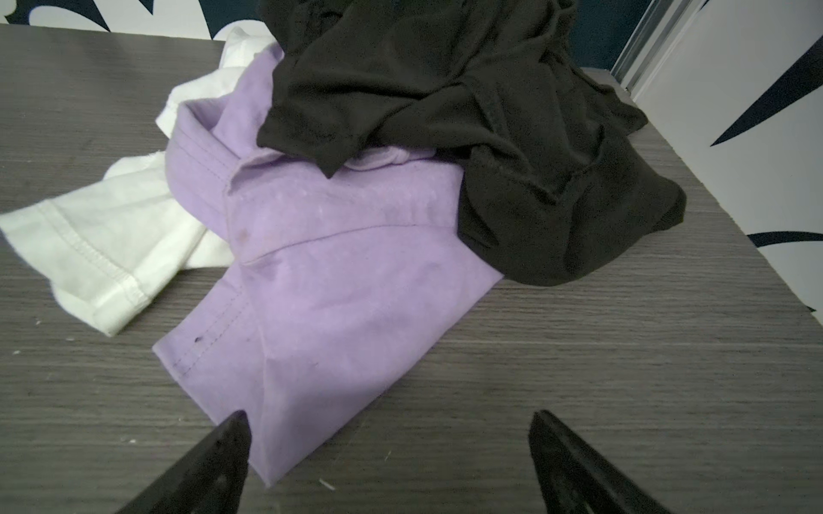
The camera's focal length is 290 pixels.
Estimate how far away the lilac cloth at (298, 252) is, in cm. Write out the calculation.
Physical span ≈ 17.1 cm
Edges: (178, 114), (403, 373)
Apparent span = √((403 - 178)² + (373 - 114)²) = 343 px
Depth = focal length · physical span / apparent span = 290 · 17.1 / 343 = 14.5 cm
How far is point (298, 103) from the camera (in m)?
0.131
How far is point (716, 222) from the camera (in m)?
0.212
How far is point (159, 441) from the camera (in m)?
0.119
